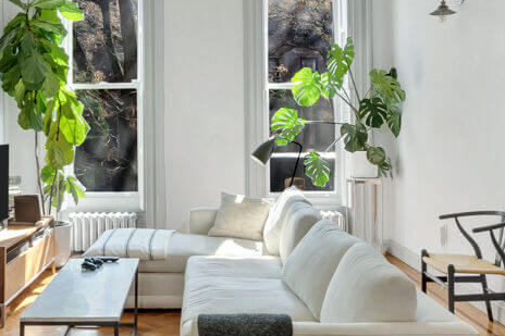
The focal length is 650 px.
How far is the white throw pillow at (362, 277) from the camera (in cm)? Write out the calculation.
Endpoints: (322, 301), (417, 301)
Physical size ≈ 34.1 cm
Size in the image = 417 - 322 = 95 px
Distance from the camera = focal length · physical size / size in the image = 650 · 34.1 / 95 = 233.3 cm
